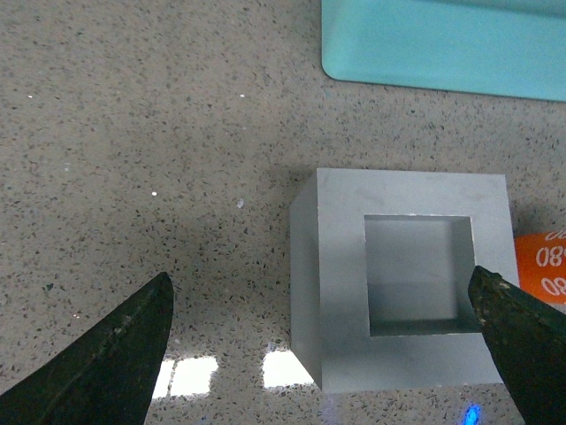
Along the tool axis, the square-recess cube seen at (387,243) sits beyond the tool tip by 5.5 cm.
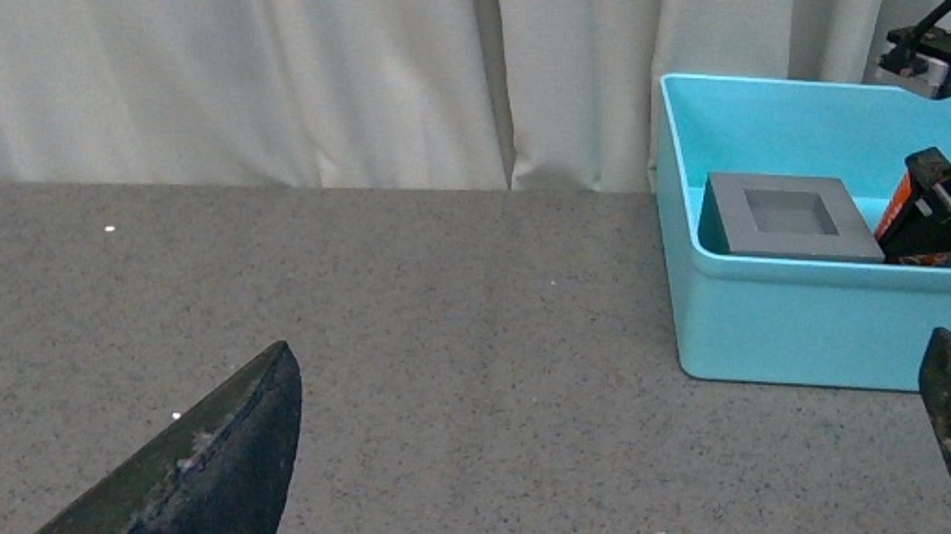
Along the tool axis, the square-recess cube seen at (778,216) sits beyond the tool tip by 33.6 cm.
